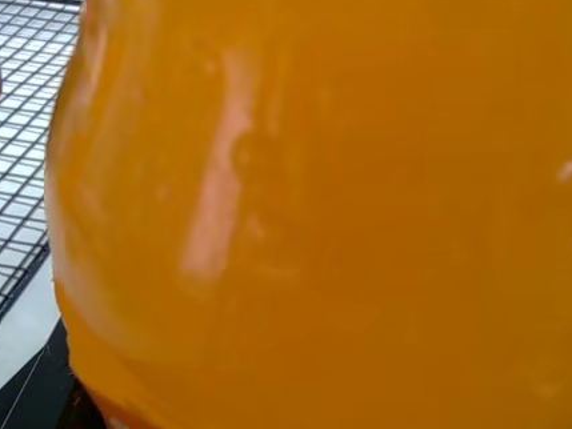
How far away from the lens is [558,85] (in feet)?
0.148

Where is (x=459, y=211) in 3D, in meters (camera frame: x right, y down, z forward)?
(0.014, 0.000, 0.045)

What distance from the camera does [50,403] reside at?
0.202ft

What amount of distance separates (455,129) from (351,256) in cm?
1.3

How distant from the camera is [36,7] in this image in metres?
0.355

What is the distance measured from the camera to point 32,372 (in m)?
0.066

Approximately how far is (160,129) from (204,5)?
1.1cm

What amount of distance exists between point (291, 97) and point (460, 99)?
0.014 metres

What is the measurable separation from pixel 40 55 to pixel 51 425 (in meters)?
0.298

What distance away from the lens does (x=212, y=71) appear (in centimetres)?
4.6

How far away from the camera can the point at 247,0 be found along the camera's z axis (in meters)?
0.045

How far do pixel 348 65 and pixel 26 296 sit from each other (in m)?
0.170

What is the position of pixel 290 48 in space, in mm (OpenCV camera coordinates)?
(0, -14, 44)

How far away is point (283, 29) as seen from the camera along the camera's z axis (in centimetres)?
4.4

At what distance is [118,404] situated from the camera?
2.20 inches

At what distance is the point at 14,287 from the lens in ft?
0.589

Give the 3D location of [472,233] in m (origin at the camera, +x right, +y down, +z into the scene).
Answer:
(0.016, 0.002, 0.045)
